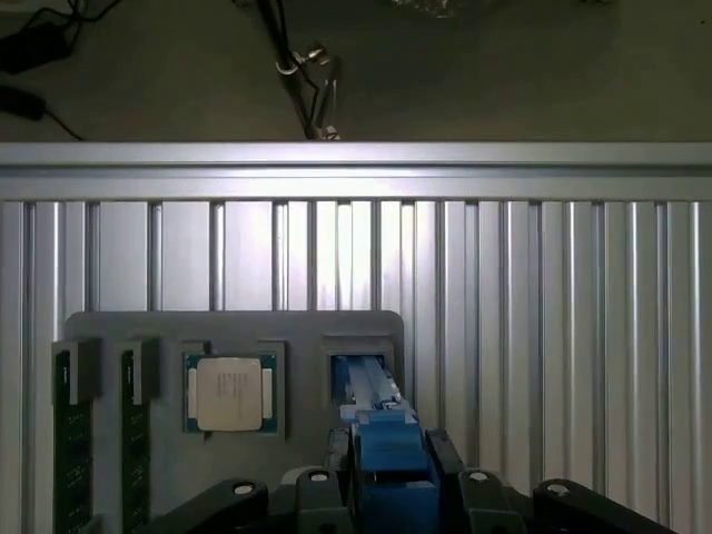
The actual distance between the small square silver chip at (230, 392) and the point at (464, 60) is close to 111 cm.
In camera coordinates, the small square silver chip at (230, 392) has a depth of 25 cm.
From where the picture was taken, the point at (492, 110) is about 110 cm away.
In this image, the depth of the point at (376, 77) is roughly 110 cm.
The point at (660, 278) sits 27 cm from the camera.
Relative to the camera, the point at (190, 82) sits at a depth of 111 cm.
